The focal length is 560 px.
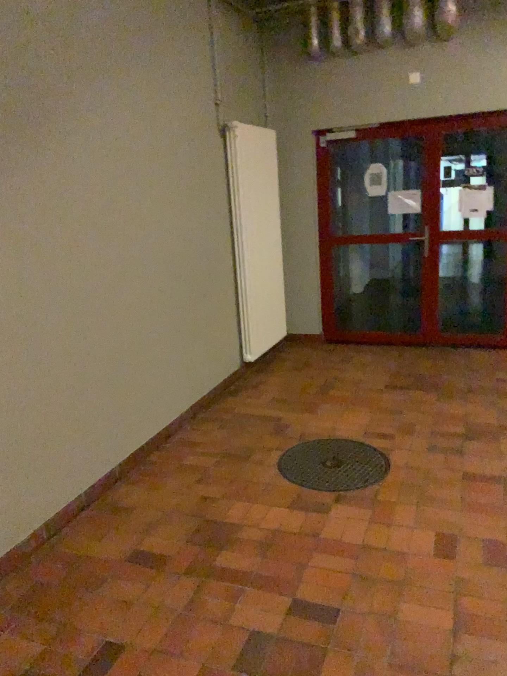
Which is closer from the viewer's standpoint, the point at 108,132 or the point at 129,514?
the point at 129,514

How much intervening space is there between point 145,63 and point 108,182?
0.87 metres

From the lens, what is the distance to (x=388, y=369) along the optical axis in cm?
482

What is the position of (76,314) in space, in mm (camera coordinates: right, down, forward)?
(-929, -86, 2967)

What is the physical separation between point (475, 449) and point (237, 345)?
2177 mm

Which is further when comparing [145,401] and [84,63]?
[145,401]

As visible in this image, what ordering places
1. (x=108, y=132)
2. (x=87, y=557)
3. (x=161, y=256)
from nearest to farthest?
(x=87, y=557)
(x=108, y=132)
(x=161, y=256)

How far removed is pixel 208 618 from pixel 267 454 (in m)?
1.39

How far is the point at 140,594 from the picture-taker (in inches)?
91.8

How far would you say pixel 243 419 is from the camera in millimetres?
4039

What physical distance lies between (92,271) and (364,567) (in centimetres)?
202

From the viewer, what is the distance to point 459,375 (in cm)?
461

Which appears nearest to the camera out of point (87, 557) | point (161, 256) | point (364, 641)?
point (364, 641)

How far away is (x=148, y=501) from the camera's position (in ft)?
9.91

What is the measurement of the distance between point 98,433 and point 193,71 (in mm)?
2652

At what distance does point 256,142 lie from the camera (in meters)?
4.93

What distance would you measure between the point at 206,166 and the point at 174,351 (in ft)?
4.87

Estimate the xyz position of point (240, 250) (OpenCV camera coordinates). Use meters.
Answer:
(-0.10, -0.67, 4.74)

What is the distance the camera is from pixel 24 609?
228 cm

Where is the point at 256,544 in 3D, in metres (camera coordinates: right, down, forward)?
(0.02, 0.99, 2.61)

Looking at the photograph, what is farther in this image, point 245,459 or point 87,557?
point 245,459

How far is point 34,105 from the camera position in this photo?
2633 mm

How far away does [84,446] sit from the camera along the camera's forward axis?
306 cm
